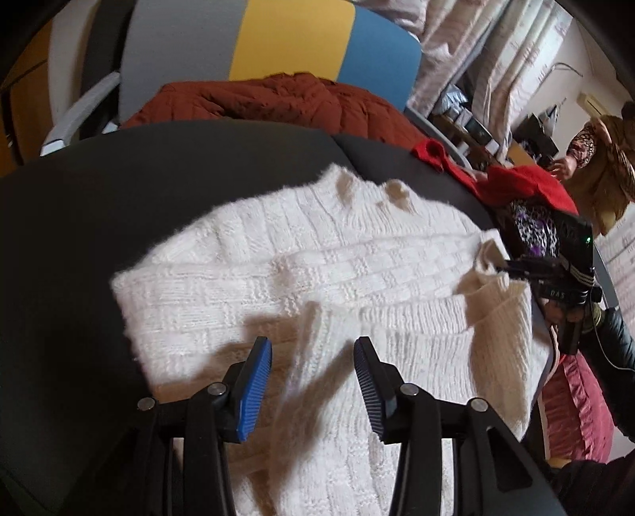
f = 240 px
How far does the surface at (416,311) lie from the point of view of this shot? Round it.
0.17 m.
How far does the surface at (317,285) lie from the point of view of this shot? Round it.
0.16 m.
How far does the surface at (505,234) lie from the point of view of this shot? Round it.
0.45 m.
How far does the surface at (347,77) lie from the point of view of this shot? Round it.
0.68 m.
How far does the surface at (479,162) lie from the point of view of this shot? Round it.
1.06 m.
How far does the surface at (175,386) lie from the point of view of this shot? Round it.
0.10 m.
